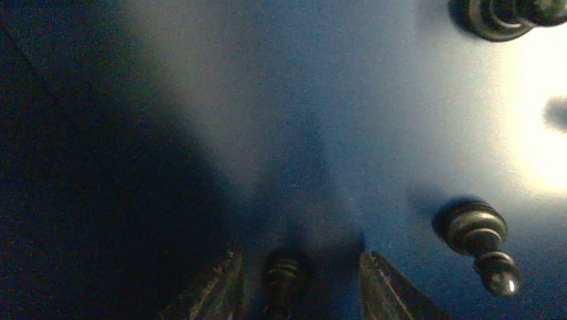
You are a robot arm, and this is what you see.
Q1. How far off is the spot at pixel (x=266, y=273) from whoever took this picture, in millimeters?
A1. 103 mm, roughly.

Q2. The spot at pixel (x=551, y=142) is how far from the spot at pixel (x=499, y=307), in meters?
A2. Just about 0.054 m.

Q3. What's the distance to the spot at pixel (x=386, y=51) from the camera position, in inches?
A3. About 2.9 in from the camera.

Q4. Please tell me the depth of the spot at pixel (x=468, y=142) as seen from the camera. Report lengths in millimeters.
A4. Around 78 mm.

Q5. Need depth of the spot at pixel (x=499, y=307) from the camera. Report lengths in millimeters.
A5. 97 mm, roughly.

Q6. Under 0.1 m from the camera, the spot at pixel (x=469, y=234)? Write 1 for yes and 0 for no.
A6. 1

